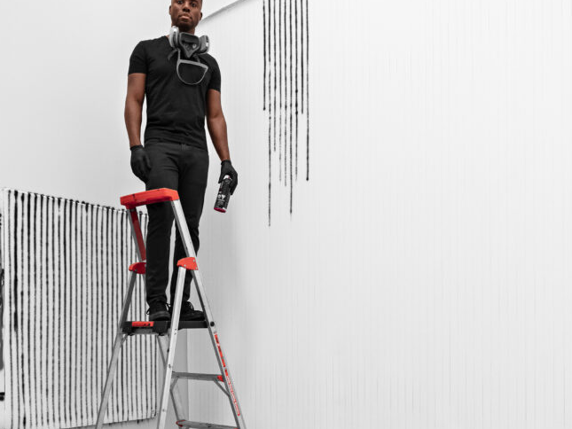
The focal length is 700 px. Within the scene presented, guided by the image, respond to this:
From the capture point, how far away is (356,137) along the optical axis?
2751 millimetres

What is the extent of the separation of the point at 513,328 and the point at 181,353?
175cm

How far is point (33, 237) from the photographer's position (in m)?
2.94

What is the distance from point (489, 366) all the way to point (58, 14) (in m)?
2.31

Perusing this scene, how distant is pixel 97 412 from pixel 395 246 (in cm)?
153

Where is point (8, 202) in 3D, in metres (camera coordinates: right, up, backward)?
(-1.10, 0.05, -2.86)

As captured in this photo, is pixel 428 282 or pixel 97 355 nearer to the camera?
pixel 428 282

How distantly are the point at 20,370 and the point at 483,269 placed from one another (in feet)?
6.04

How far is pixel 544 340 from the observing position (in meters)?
2.18

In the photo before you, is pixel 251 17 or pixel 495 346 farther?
pixel 251 17

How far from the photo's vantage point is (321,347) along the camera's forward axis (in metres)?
2.80

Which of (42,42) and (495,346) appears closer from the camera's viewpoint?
(495,346)

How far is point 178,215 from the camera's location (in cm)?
269

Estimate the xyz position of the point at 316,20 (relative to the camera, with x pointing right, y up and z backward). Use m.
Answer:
(0.13, 0.81, -2.92)

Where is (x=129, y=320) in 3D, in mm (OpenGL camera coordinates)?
(-724, -490, -3302)

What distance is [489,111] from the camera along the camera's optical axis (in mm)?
2359

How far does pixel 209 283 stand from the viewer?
10.9ft

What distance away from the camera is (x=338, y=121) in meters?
2.82

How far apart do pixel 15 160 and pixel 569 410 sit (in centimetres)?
228

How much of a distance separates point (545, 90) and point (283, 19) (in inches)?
50.2

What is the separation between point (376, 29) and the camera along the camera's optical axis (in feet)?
8.89
